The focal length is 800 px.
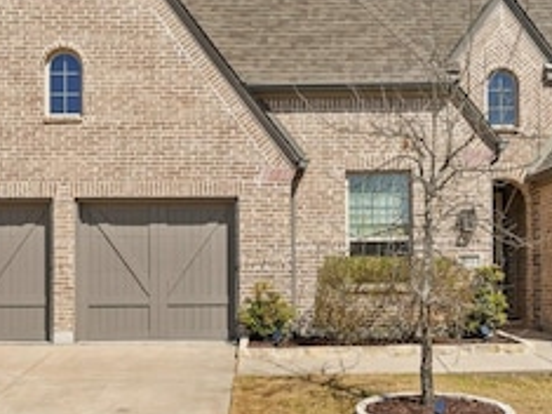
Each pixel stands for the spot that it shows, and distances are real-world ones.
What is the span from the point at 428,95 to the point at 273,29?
12.3ft

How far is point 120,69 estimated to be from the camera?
15.3 m

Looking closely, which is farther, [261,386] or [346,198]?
[346,198]

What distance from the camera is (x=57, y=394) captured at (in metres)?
10.9

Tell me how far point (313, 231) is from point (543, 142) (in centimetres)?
695

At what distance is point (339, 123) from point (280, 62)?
1811 mm

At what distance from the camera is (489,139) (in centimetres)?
1595

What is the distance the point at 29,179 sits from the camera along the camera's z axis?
15.1m

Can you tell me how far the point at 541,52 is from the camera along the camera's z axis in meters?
20.1

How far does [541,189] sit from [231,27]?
25.7 feet

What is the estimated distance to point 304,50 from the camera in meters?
16.9

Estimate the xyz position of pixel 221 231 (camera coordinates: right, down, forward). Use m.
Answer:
(-1.04, 0.49, 15.37)

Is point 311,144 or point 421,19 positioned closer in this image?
point 311,144

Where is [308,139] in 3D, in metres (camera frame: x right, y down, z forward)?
(0.67, -1.34, 16.38)

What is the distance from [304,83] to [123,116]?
3706 mm

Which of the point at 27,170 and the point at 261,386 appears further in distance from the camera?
the point at 27,170

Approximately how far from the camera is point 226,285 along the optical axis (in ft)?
50.1

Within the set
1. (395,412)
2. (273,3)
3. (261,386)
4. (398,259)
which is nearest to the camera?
(395,412)

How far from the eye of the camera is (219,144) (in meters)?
15.2

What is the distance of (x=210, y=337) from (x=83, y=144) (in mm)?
4385

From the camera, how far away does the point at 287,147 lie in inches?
598

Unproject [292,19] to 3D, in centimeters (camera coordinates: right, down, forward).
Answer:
(35, -402, 1763)

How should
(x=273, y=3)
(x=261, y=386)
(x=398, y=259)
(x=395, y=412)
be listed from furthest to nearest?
(x=273, y=3)
(x=398, y=259)
(x=261, y=386)
(x=395, y=412)
